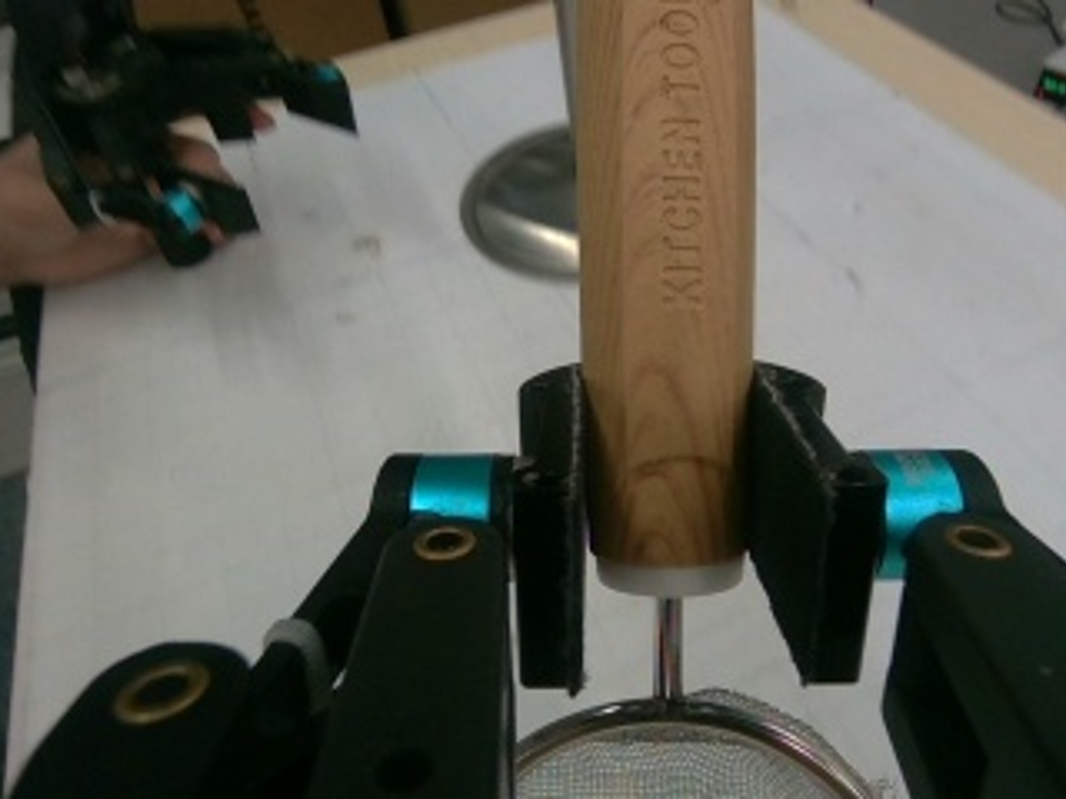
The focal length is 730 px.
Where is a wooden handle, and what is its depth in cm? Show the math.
Location: (664, 108)
Endpoints: (584, 297), (751, 297)
Span in the image = 751 - 584 = 167 px
True span ~ 2.2 cm
Depth = focal length * true span / span in the image = 730 * 2.2 / 167 = 9.6 cm
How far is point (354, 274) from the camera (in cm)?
38.0
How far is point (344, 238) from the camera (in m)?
0.401
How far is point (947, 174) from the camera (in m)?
0.396
